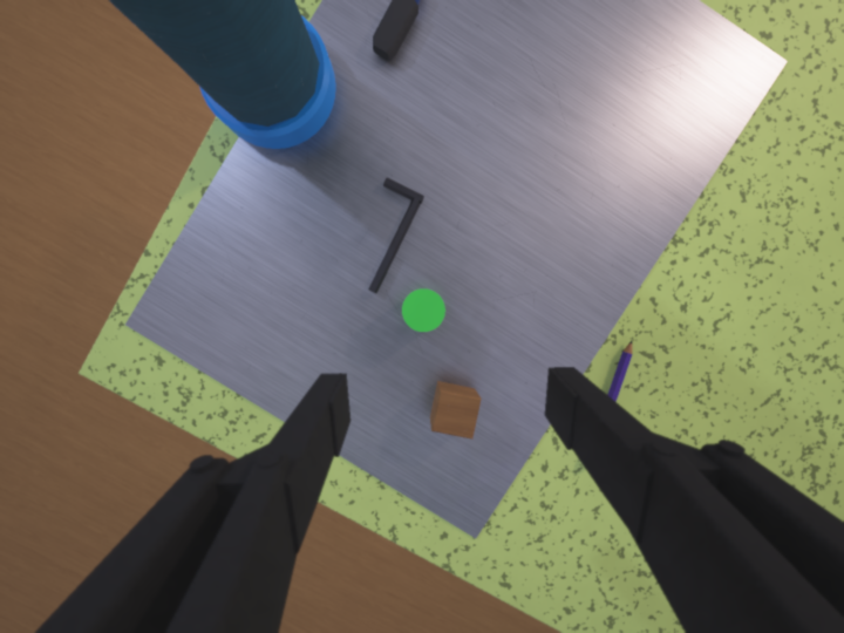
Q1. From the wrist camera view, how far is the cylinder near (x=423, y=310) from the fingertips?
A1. roughly 10.2 centimetres

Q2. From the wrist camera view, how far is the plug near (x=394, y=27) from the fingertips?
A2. roughly 25.6 centimetres

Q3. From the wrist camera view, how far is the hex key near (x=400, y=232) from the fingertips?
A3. roughly 15.1 centimetres

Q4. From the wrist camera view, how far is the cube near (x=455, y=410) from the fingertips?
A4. roughly 10.7 centimetres

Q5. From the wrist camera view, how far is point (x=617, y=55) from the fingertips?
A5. roughly 28.7 centimetres

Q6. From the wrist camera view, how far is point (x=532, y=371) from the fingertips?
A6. roughly 15.0 centimetres

